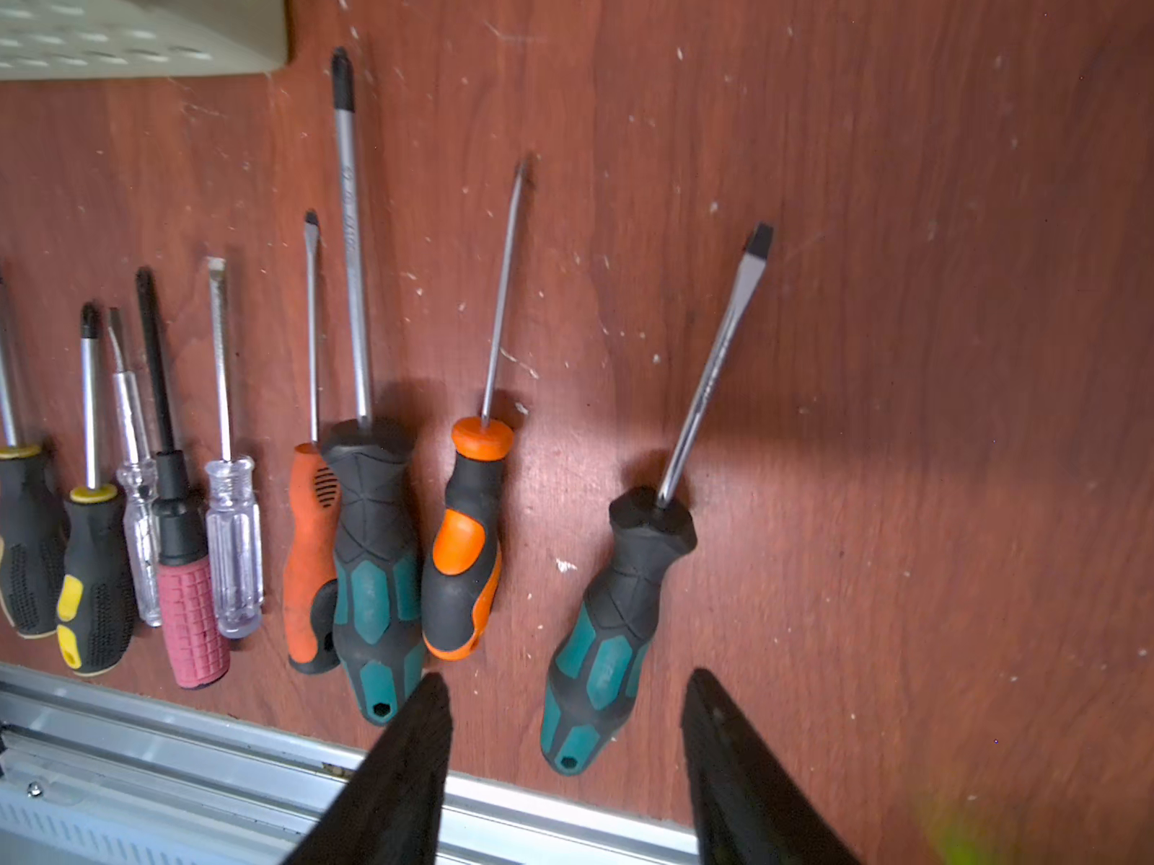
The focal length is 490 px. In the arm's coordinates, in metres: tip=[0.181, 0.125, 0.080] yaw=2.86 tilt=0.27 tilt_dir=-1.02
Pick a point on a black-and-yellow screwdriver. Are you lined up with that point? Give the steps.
Black-and-yellow screwdriver: at (97, 608)
Spot straight below the gripper: (615, 557)
Error right in the image: about -0.228 m
Error up in the image: about -0.057 m
Image right, in the arm's axes = (cos(yaw), sin(yaw)) = (cos(2.86), sin(2.86)) = (-0.961, 0.278)
Image up, in the arm's axes = (-sin(yaw), cos(yaw)) = (-0.278, -0.961)
Move = error right * image right + error up * image up = -0.228 * (-0.961, 0.278) + (-0.057) * (-0.278, -0.961) = (0.235, -0.009) m
New position = tip + move = (0.181, 0.125) + (0.235, -0.009) = (0.416, 0.116) m
Distance to move = sqrt(0.235^2 + (-0.009)^2) = 0.235 m
Lined up (within 0.02 m)? 0.235 >= 0.02, so no
